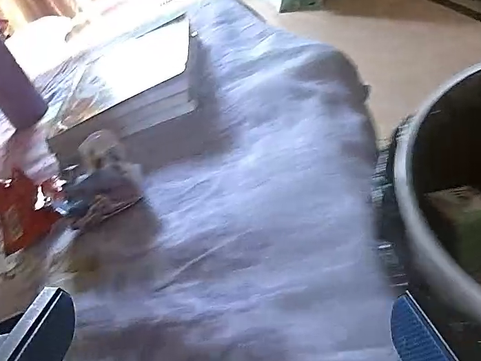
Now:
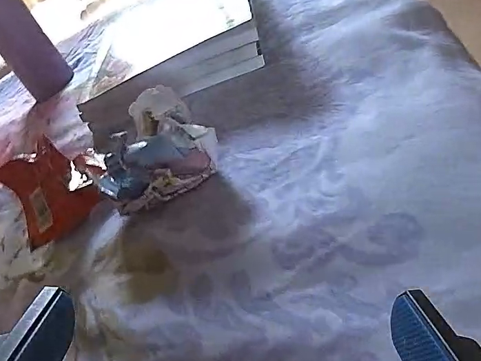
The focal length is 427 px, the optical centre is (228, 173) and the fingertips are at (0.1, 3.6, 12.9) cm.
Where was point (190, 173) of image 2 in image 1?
[122, 198]
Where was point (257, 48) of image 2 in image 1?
[188, 95]
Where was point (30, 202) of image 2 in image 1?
[6, 218]
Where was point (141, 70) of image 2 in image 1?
[98, 112]
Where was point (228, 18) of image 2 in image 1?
[171, 67]
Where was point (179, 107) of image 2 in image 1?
[116, 148]
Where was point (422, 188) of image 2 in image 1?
[276, 212]
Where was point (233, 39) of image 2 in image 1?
[171, 87]
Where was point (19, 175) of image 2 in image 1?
out of view
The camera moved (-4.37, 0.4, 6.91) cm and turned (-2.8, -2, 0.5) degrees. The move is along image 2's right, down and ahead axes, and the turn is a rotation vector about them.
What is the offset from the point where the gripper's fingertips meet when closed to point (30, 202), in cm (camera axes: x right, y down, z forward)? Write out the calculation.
Match in image 1: (6, 218)
Lens distortion: too large to triangulate
Depth ≈ 26.0 cm
Right of the camera ≈ -13.1 cm
Down from the camera ≈ 1.9 cm
Offset = (right, down, depth) − fingertips = (-13.1, 1.9, 26.0) − (0.1, 3.6, 12.9) = (-13.2, -1.7, 13.1) cm
Is that point where the fingertips would close? no
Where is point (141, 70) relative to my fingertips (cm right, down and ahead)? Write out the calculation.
Match in image 1: (98, 112)
Lens distortion: too large to triangulate
Depth ≈ 30.3 cm
Right of the camera ≈ -6.4 cm
Down from the camera ≈ -7.6 cm
Offset = (right, down, depth) − fingertips = (-6.4, -7.6, 30.3) − (0.1, 3.6, 12.9) = (-6.5, -11.2, 17.4) cm
Is that point where the fingertips would close? no
